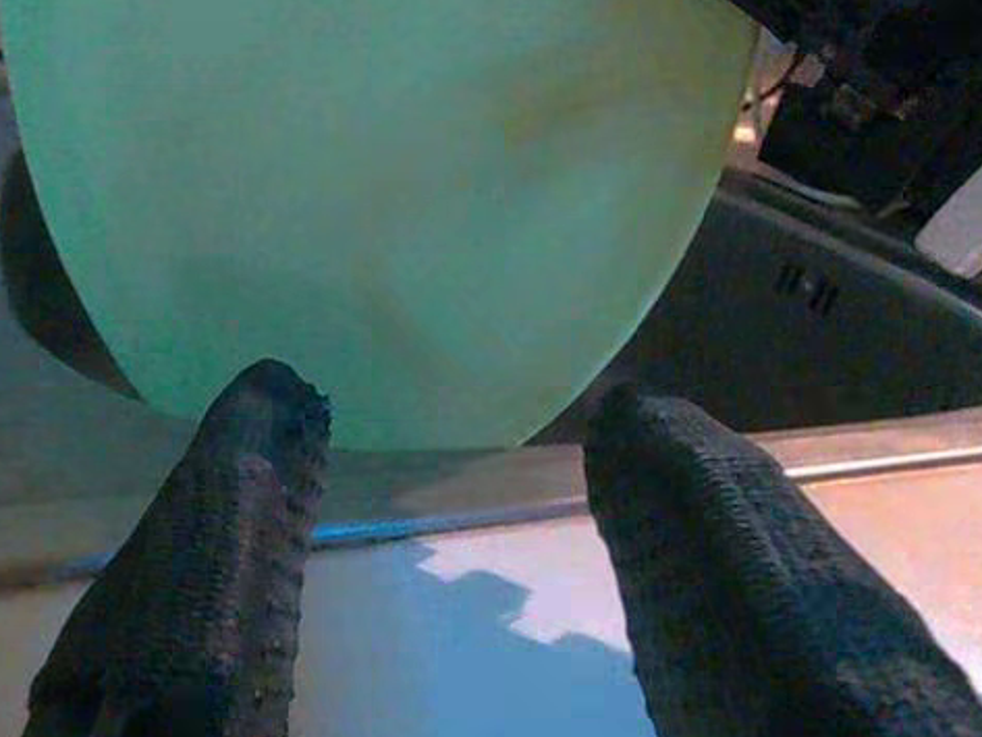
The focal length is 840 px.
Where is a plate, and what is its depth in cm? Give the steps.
Location: (372, 146)
Opposite edges: (28, 152), (723, 152)
Span in the image = 723 - 28 = 695 px
Physical span ≈ 15.1 cm
Depth = focal length * physical span / span in the image = 840 * 15.1 / 695 = 18.3 cm
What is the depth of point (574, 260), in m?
0.181
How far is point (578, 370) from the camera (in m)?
0.187
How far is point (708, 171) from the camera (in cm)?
16.8
